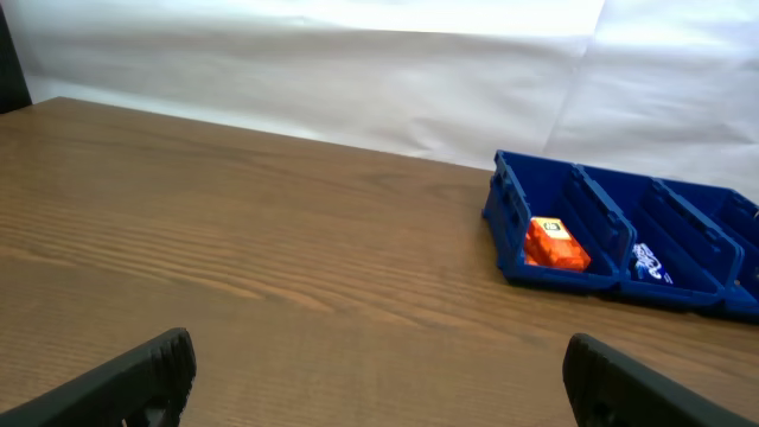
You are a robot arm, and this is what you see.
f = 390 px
Are the gripper fingertips closer than 54 centimeters to the orange box at pixel 554,249? Write 1 for yes and 0 for no.
1
From where this photo was taken, how far away is the blue packet? Tell me briefly.
It's about 39 centimeters away.
From the wrist camera view, is the blue packet on the gripper's left side? Write 1 for yes and 0 for no.
0
